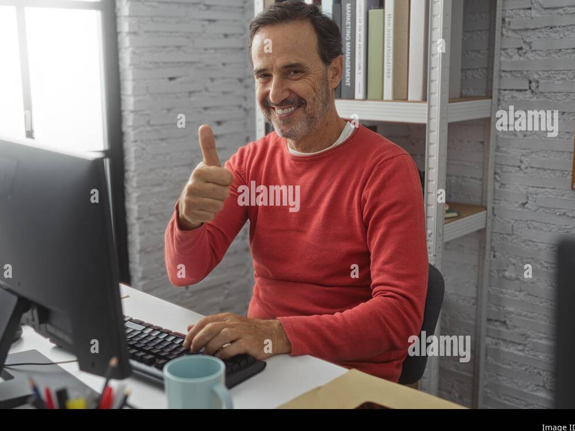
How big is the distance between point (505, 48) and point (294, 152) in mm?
929

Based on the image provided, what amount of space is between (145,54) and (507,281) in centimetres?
164

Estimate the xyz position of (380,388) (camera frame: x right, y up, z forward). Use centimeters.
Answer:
(15, -28, 103)

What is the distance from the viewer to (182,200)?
4.39ft

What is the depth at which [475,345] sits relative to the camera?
7.72 feet

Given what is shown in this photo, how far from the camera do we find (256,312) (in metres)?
1.63

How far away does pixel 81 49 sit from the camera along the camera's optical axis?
2489 mm

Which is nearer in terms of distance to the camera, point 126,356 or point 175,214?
point 126,356

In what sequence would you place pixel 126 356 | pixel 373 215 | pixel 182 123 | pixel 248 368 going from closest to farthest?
pixel 126 356
pixel 248 368
pixel 373 215
pixel 182 123

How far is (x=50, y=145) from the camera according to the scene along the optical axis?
35.6 inches

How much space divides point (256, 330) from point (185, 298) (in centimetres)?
169

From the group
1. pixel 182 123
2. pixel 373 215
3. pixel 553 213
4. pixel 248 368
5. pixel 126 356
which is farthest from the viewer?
pixel 182 123

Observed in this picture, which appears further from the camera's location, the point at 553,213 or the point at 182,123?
the point at 182,123

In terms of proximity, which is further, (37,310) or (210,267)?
(210,267)

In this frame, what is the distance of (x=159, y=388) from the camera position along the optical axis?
3.39ft

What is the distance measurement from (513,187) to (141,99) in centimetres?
147

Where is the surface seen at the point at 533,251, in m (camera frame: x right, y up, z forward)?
(0.85, -0.12, 2.18)

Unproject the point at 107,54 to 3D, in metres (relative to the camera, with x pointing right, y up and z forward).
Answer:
(-0.72, 0.65, 2.50)

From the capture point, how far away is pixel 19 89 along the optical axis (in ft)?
7.60

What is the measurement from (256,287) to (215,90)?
1.38m

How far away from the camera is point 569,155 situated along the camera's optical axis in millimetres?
2057

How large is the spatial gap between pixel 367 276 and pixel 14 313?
2.66ft

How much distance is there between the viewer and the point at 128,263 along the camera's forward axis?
8.68 ft
